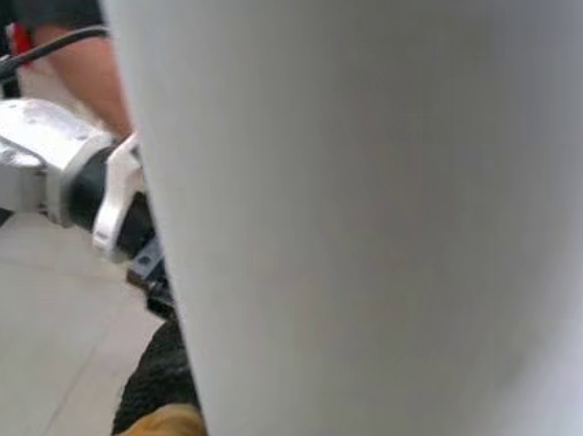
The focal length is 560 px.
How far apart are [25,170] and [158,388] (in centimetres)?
24.0

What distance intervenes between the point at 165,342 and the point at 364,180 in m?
0.048

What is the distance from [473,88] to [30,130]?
0.884 feet

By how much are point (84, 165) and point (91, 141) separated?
0.040 feet

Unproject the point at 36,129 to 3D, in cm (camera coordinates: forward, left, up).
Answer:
(26.8, 12.1, 4.2)

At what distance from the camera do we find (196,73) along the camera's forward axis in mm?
46

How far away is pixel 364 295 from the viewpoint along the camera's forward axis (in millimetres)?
49

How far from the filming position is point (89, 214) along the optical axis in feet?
0.965

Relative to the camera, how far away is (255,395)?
0.059 m

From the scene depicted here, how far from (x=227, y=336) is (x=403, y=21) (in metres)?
0.036

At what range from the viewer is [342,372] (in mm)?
53

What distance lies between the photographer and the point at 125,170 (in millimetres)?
286

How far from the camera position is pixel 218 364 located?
0.061 m

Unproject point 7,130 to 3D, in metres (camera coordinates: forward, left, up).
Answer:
(0.275, 0.137, 0.043)

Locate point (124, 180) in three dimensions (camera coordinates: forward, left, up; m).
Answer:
(0.286, 0.084, 0.019)

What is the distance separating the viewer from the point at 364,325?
0.050m

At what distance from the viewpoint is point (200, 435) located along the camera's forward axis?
0.229ft

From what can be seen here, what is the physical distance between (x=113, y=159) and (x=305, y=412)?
0.252m

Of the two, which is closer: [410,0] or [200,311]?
[410,0]
